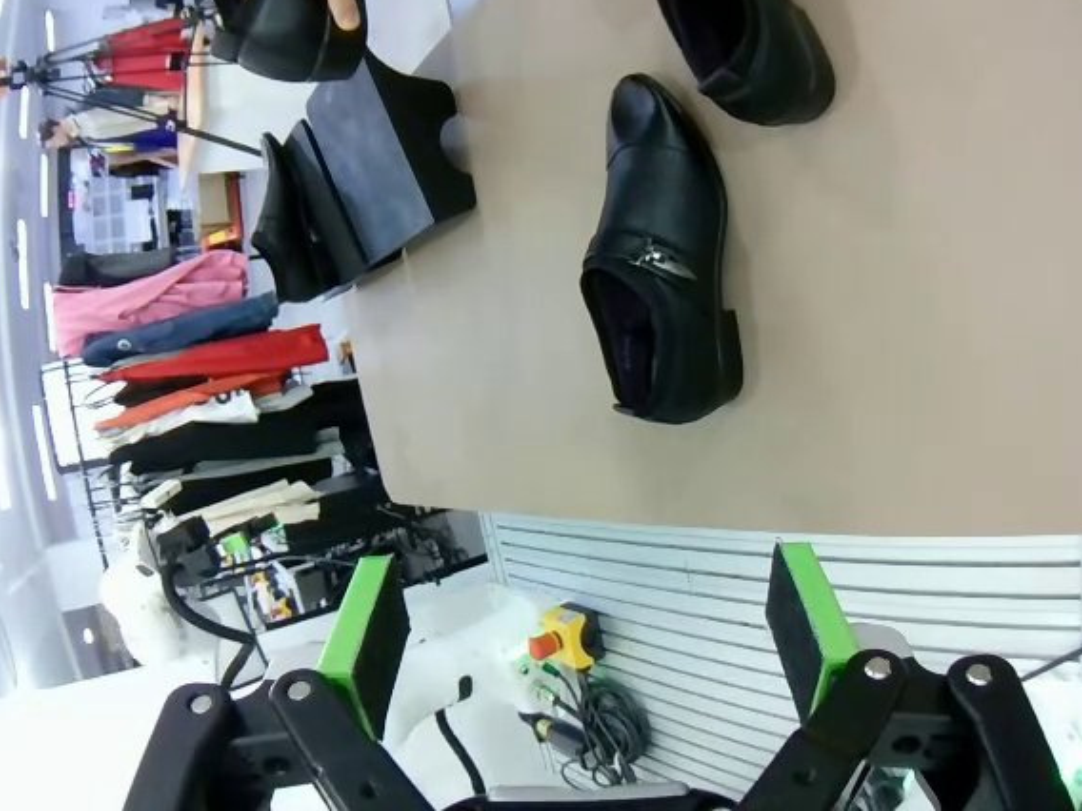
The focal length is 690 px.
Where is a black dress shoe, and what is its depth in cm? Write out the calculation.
Location: (654, 267)
Endpoints: (588, 255), (722, 243)
Span in the image = √((722 - 588)² + (255 - 243)²) = 135 px
True span ≈ 10.0 cm
Distance from the camera = focal length × true span / span in the image = 690 × 10.0 / 135 = 51.1 cm
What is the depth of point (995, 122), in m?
0.33
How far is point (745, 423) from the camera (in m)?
0.53
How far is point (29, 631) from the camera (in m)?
3.26
